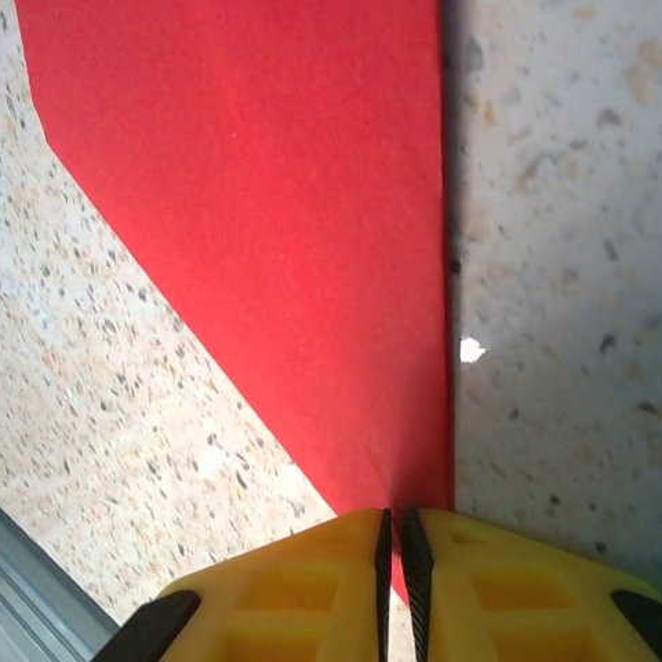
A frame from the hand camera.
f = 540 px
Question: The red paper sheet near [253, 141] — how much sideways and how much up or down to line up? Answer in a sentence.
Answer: The offset is 0.023 m to the left and 0.063 m up.

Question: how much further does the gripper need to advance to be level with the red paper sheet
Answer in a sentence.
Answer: I'd say 0.017 m.

